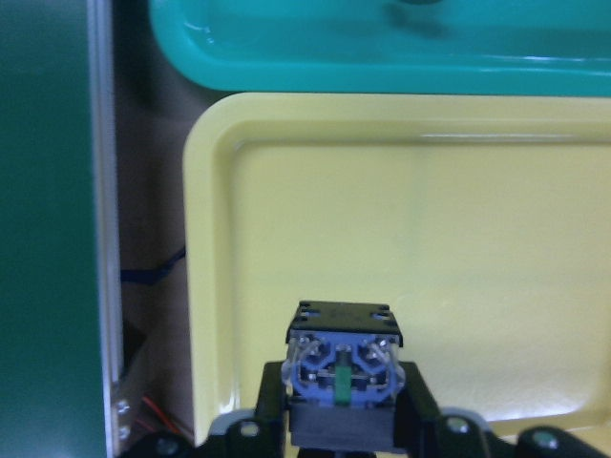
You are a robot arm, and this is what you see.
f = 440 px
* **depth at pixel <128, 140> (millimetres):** 250
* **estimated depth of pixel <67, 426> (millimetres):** 204
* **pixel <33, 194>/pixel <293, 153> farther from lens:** pixel <293, 153>
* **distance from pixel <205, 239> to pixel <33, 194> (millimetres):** 83
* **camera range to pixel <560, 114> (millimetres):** 249
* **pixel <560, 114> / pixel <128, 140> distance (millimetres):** 245
